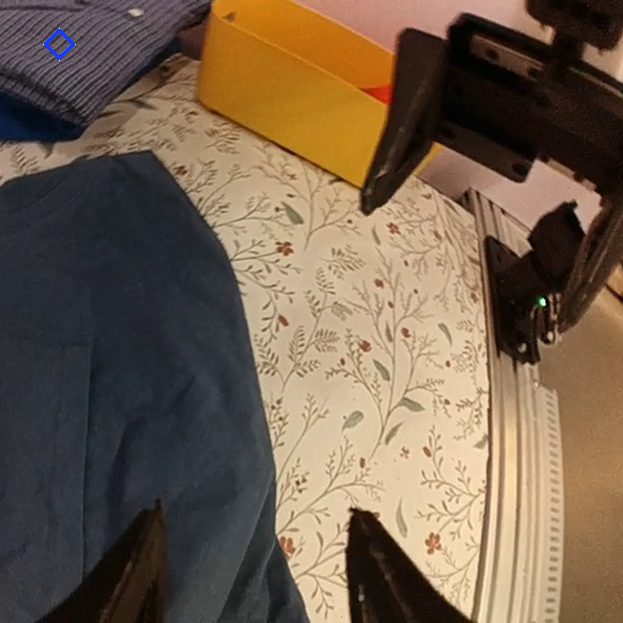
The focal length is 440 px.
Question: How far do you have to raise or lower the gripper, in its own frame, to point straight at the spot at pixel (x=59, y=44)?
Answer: Up 161 mm.

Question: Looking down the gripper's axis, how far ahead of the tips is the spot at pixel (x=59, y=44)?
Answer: 336 mm.

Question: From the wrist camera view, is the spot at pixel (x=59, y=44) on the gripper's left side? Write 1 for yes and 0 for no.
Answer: 1

